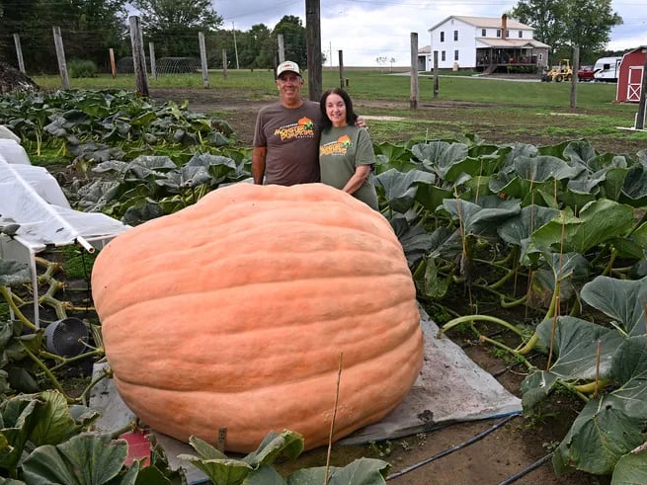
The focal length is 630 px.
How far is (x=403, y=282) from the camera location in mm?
2386

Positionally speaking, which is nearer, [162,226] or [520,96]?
[162,226]

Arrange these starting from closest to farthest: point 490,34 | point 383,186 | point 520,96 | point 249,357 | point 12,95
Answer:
point 249,357 < point 383,186 < point 12,95 < point 520,96 < point 490,34

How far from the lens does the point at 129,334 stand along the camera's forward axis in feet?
7.13

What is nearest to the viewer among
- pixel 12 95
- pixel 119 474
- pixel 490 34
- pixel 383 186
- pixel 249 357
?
pixel 119 474

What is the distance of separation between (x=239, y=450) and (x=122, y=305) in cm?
65

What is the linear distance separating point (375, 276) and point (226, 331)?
58 cm

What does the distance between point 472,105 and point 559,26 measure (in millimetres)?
56710

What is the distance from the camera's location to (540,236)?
8.22 feet

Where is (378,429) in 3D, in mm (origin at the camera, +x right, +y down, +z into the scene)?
(206, 694, 2331)

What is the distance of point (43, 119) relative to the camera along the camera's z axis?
30.7 ft

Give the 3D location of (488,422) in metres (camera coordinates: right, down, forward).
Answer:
(0.64, 0.69, 2.41)

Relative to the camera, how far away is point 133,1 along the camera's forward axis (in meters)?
56.2

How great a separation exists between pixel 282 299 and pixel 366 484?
0.81 m

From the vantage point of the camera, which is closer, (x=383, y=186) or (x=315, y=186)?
(x=315, y=186)

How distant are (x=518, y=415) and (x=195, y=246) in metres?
1.39

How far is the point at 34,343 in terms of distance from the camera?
2383 mm

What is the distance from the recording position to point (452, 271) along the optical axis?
3363 mm

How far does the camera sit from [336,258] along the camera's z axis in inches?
88.1

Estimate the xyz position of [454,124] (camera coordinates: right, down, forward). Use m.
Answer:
(2.48, -2.22, 11.82)

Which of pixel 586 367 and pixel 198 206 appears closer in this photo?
pixel 586 367

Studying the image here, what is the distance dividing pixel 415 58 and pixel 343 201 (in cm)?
1395

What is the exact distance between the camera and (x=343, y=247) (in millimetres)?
2284
